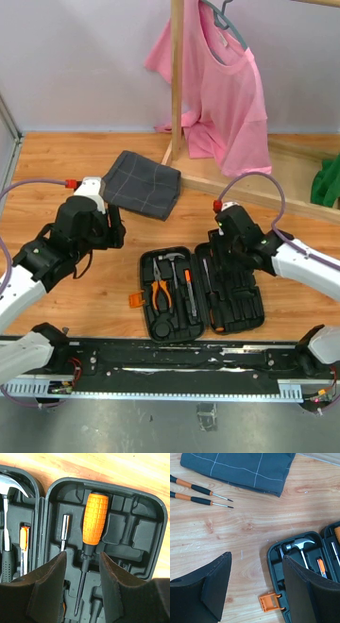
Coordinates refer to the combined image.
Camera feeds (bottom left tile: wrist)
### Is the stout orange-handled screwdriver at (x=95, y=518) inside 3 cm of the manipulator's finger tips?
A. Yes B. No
B

